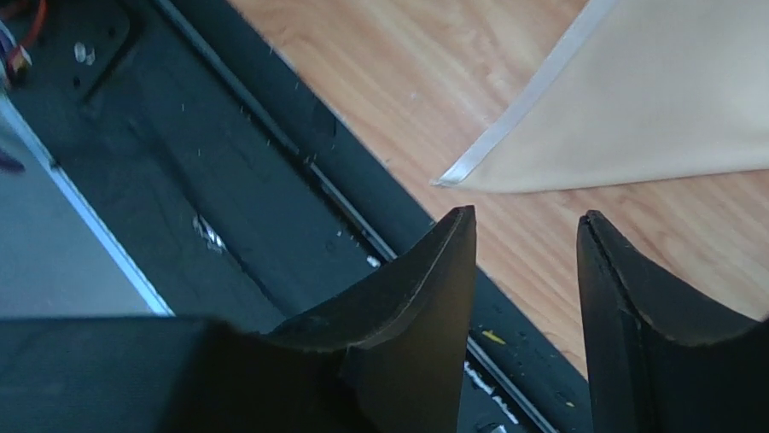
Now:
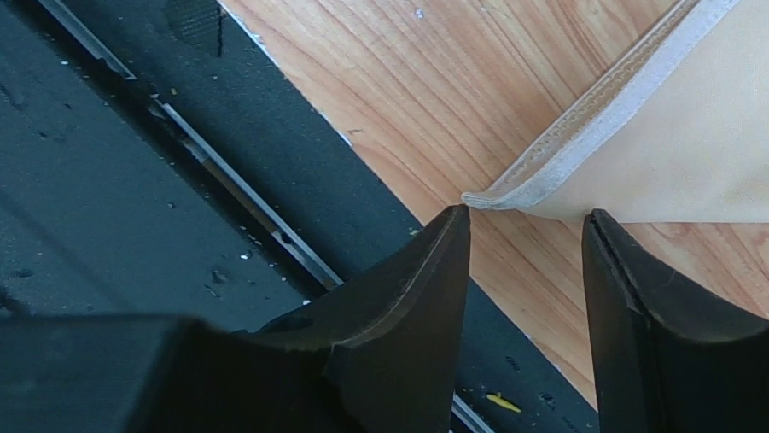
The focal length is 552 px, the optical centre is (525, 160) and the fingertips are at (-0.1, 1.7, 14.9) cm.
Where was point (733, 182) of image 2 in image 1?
[595, 162]
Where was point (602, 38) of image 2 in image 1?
[505, 92]
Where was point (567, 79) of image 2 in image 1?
[488, 116]
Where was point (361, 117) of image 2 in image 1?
[390, 152]
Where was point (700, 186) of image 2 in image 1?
[575, 167]
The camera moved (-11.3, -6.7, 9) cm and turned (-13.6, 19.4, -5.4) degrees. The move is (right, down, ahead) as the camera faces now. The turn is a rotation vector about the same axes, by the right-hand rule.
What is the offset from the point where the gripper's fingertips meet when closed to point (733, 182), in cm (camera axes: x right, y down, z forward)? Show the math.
Match in image 1: (595, 162)
Lens distortion: small
Without the rotation = (595, 162) rotated by (13.6, -19.4, 5.4) degrees = (411, 24)
Disparity in x = 411 − 733 = -322 px
Pixels from centre = 411 − 525 = -114 px
Depth = (focal length × move right − pixels from centre × move ahead) / disparity = (552 × (-11.3) − (-114) × 9) / (-322) = (-6237.6 − (-1026)) / (-322) = -5211.6 / (-322) = 16.2 cm
Right of the camera = (x − centre x) × depth / focal length = (733 − 525) × 16.2 / 552 = 6.1 cm
Down from the camera = (y − centre y) × depth / focal length = (182 − 160) × 16.2 / 552 = 0.6 cm
Offset = (right, down, depth) − fingertips = (6.1, 0.6, 16.2) − (-0.1, 1.7, 14.9) = (6.2, -1.1, 1.3) cm
Between the fingers? no
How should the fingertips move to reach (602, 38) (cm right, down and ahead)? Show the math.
Match in image 1: (505, 92)
Lens distortion: small
Without the rotation = (505, 92) rotated by (13.6, -19.4, 5.4) degrees = (314, -71)
Disparity in x = 314 − 602 = -288 px
Pixels from centre = 314 − 525 = -211 px
Depth = (focal length × move right − pixels from centre × move ahead) / disparity = (552 × (-11.3) − (-211) × 9) / (-288) = (-6237.6 − (-1899)) / (-288) = -4338.6 / (-288) = 15.1 cm
Right of the camera = (x − centre x) × depth / focal length = (602 − 525) × 15.1 / 552 = 2.1 cm
Down from the camera = (y − centre y) × depth / focal length = (38 − 160) × 15.1 / 552 = -3.3 cm
Offset = (right, down, depth) − fingertips = (2.1, -3.3, 15.1) − (-0.1, 1.7, 14.9) = (2.2, -5.0, 0.2) cm
Between the fingers? no
